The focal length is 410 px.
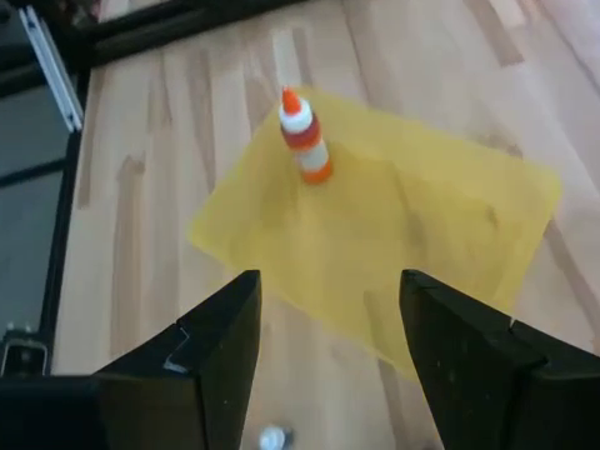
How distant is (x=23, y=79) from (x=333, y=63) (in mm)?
471

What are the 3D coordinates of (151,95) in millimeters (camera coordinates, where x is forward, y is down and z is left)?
(540, -173, 198)

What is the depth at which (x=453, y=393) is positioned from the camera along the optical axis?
83 mm

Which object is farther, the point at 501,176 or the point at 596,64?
the point at 596,64

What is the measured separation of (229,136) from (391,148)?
7.62 inches

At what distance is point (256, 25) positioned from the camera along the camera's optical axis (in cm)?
55.1

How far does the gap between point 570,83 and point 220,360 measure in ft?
1.541

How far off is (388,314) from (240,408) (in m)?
0.284

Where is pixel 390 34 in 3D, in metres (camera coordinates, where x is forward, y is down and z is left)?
(0.487, -0.230, -0.109)

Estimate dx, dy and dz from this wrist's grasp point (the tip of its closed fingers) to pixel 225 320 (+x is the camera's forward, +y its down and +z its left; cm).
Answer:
(-3.4, 0.0, 2.4)

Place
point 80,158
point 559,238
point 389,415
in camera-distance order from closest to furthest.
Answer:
point 389,415
point 559,238
point 80,158

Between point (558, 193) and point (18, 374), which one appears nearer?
point (558, 193)

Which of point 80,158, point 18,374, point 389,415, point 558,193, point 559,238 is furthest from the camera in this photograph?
point 80,158

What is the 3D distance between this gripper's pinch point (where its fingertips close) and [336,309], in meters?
0.261

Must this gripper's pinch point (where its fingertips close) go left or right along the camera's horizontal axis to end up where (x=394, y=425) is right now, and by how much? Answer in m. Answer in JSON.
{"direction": "right", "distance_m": 0.063}

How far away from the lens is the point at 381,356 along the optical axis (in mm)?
338

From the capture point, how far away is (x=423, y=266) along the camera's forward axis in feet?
1.183

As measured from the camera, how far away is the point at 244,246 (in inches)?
16.15

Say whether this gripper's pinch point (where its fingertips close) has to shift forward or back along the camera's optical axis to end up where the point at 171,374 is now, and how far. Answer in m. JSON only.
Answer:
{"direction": "back", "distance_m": 0.053}

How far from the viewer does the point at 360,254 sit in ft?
1.244

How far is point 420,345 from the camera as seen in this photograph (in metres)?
0.098

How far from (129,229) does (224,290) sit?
0.400 metres

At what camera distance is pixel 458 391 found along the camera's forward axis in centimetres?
8.1

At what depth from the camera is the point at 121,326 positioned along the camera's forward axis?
0.404 metres

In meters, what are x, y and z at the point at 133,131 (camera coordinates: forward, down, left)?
(0.519, -0.119, 0.214)

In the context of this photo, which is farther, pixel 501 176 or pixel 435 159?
pixel 435 159

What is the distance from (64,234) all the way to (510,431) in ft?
1.682
